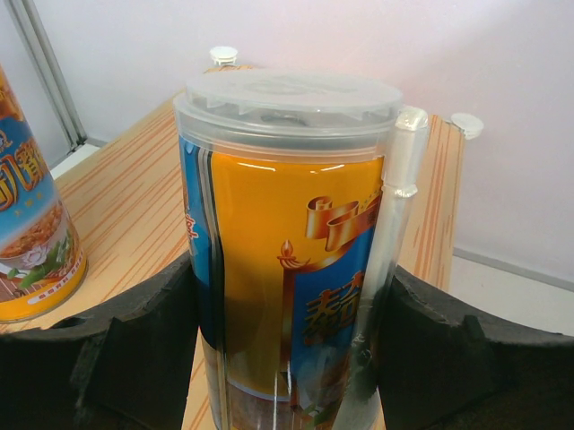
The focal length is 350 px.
Operator: I want to know how far the point at (81,331) is from the point at (372,315). Report lengths in m.
Robot: Around 0.079 meters.
Operator: Estimate the distance from the camera to the point at (34,390). Report lengths in m.
Robot: Around 0.049 meters.
Operator: Please tell me the depth of the point at (372,315) as seen from the camera. Report lengths in m.
Robot: Around 0.109 meters.
Operator: Distance of the point at (81,331) from camera < 0.027 meters?
Robot: No.
Operator: Taking 1.3 meters as the threshold, is the point at (474,259) beyond it from the camera?
Robot: No.
